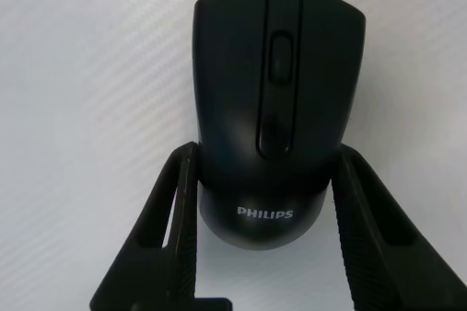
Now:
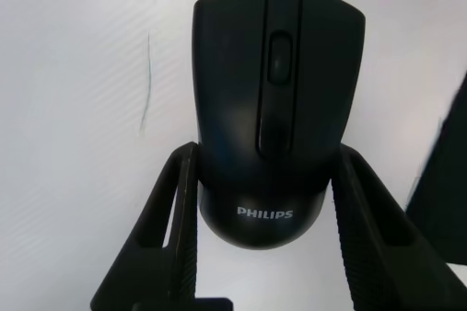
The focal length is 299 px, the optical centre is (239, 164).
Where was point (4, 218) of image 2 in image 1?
[24, 304]
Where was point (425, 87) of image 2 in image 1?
out of view
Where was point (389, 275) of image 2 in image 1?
on the gripper
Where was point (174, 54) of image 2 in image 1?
hidden
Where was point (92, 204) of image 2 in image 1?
hidden
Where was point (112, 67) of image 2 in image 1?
[169, 101]
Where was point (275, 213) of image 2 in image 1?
on the gripper
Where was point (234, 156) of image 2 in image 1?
on the gripper
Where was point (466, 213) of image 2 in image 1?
out of view
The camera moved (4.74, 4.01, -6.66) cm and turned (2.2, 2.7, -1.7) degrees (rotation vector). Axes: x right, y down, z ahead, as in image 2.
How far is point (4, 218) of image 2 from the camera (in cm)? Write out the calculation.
Same point in image 1: (24, 304)
Lens distortion: small
Corrected for the turn = (24, 304) rotated by (-2.2, -2.7, 1.7) degrees = (-7, 317)
Disparity in y = 317 - 218 = 99 px
Pixels from centre = 317 - 164 = 153 px
Depth = (focal length · move down - pixels from centre · move ahead) / disparity = (299 · 4.01 - 153 · (-6.66)) / 99 = (1198.99 - (-1018.98)) / 99 = 2217.97 / 99 = 22.4 cm
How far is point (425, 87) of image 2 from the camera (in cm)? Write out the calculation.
Same point in image 1: out of view, so can't triangulate
Depth by eye ≈ 20.4 cm
